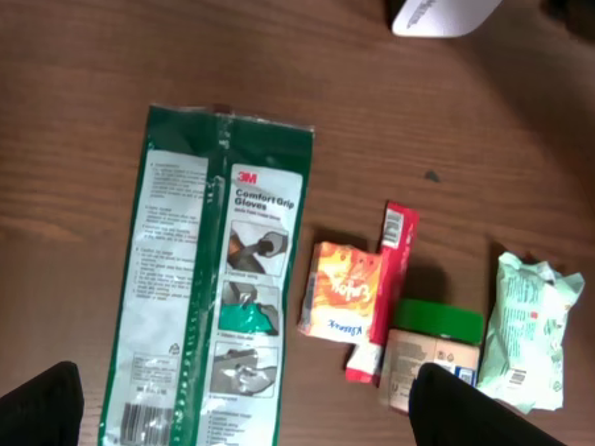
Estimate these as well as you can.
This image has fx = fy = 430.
Prompt: What distance lies between the orange box at pixel <341, 294> and the tips of the gripper? (in centimeters) No need to be exact.
Response: 25 cm.

Prompt: Need the left-right offset of the jar at pixel <438, 329> wrt the fingertips. (in centimeters) No need to be exact.
Response: Right 14 cm.

Prompt: The jar at pixel <438, 329> — how far ahead of the fingertips along the approach axis? (in centimeters) No need to be exact.
Response: 18 cm.

